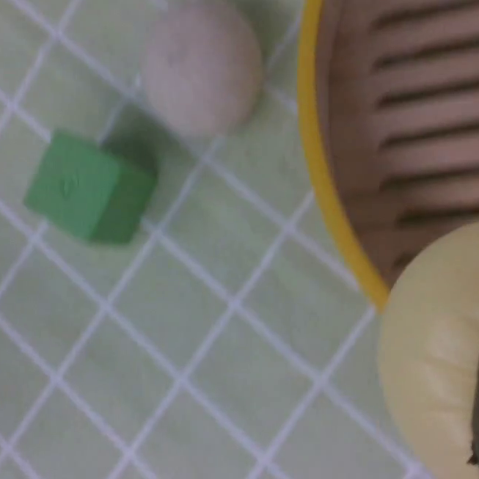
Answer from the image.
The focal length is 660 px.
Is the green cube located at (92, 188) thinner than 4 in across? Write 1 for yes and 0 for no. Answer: 1
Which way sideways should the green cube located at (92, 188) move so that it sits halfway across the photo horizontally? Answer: Right.
